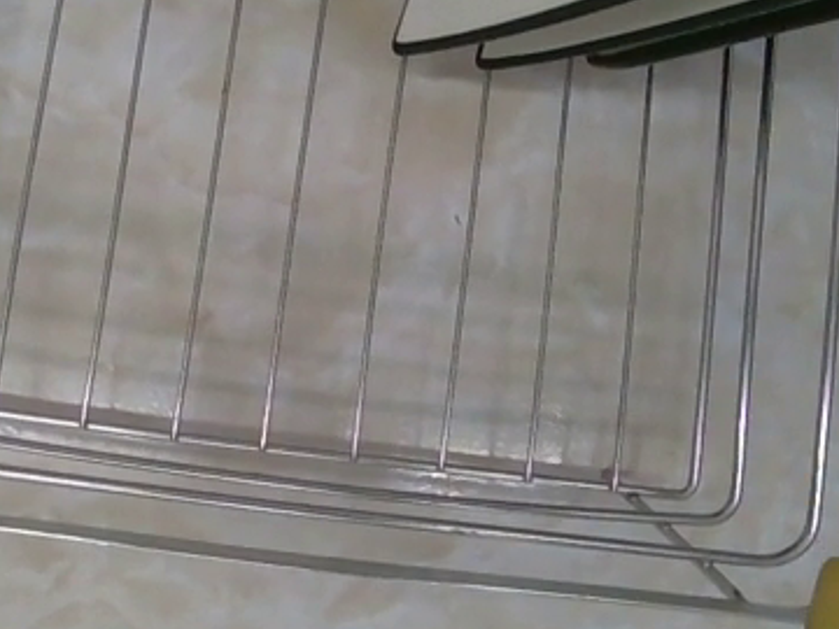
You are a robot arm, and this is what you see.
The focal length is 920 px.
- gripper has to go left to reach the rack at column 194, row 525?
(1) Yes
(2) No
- 1
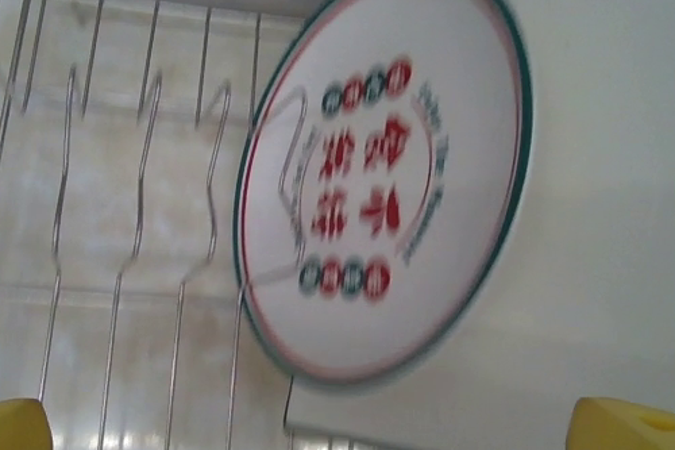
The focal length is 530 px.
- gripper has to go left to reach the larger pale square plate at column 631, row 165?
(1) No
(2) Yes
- 1
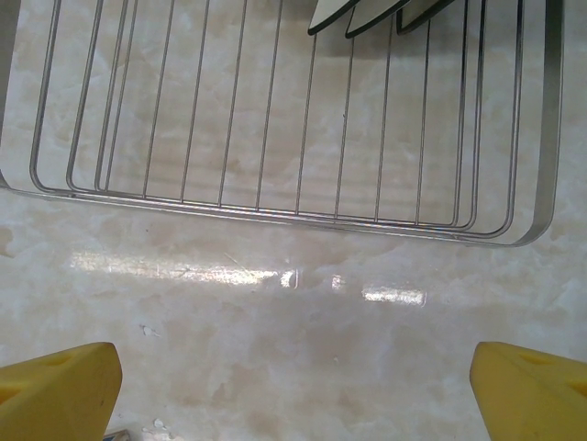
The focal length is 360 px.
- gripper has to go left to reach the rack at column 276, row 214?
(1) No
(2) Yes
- 2
